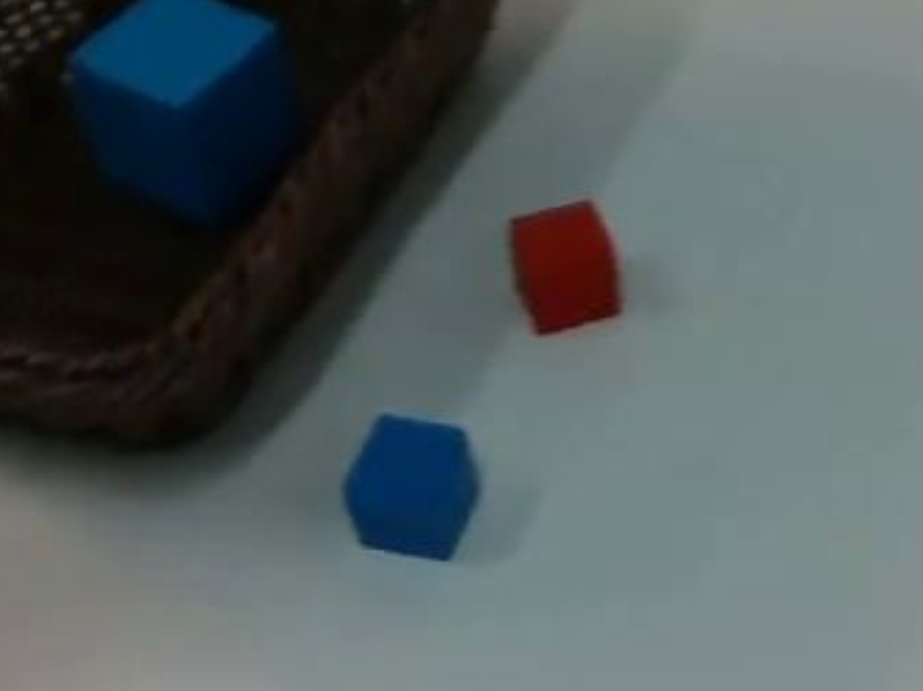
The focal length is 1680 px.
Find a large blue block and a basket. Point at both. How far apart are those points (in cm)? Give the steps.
Large blue block: at (181, 98), depth ~ 53.5 cm
Basket: at (360, 125), depth ~ 52.4 cm
Gap in the image plane ~ 5.9 cm
Depth gap = 53.5 - 52.4 = 1.1 cm
Total distance = sqrt(gap in the image plane**2 + depth gap**2) = sqrt(5.9**2 + 1.1**2) = 6.0 cm
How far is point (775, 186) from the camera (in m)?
0.597
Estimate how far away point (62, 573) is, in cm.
49.6
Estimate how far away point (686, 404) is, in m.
0.529
